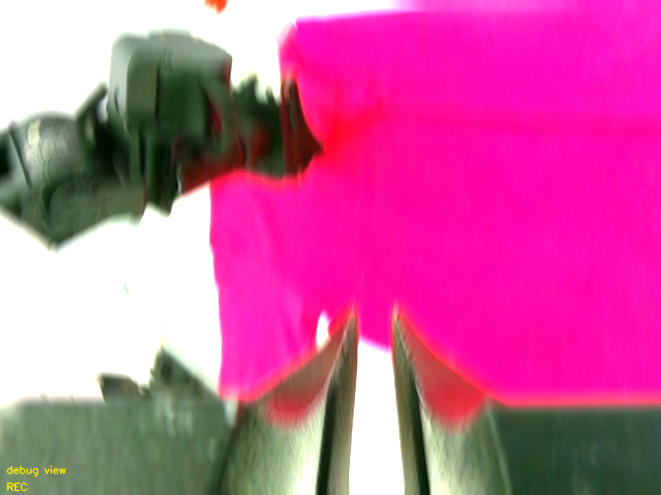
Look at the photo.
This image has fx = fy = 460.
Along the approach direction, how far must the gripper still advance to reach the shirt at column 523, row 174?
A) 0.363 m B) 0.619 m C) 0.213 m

C

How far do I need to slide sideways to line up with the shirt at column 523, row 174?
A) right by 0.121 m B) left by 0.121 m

A

